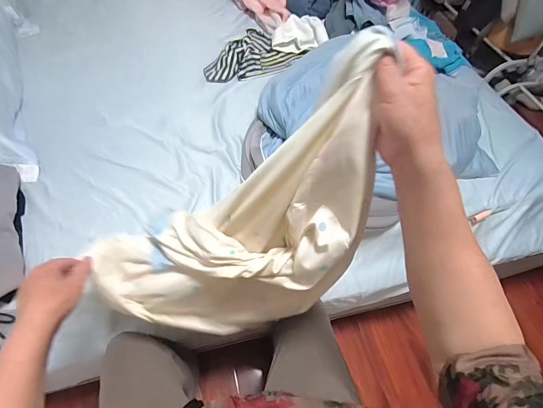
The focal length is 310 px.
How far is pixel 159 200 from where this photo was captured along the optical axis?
74.7 cm

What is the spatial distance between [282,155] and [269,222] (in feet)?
0.350

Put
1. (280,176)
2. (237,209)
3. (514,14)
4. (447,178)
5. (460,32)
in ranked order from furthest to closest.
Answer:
(460,32), (514,14), (237,209), (280,176), (447,178)

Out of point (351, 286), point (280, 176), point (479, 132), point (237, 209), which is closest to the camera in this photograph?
point (280, 176)

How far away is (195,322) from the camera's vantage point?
56.8 centimetres

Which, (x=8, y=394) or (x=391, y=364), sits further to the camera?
(x=391, y=364)

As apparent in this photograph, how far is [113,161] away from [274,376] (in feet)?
2.111

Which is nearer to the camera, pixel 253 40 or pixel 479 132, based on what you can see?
pixel 479 132

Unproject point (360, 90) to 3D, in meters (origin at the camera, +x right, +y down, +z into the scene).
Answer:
(0.086, -0.110, 0.301)

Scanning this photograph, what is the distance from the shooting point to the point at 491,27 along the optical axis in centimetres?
176.9

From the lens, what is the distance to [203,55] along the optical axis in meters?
1.083

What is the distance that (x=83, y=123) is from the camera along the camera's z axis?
86.2 centimetres

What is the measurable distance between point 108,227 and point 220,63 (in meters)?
0.627

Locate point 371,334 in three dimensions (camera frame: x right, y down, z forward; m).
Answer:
(0.331, 0.434, 1.030)

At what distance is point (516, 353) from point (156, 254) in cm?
47.8

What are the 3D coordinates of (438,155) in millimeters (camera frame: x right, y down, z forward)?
(155, -45, 286)

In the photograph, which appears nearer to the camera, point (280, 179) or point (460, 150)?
point (280, 179)

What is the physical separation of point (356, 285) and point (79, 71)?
106.1 cm

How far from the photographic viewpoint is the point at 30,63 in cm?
97.4

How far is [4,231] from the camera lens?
0.643 meters

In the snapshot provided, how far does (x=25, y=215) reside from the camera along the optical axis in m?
0.686

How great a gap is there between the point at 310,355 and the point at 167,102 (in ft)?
2.584

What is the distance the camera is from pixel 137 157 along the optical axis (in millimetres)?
816
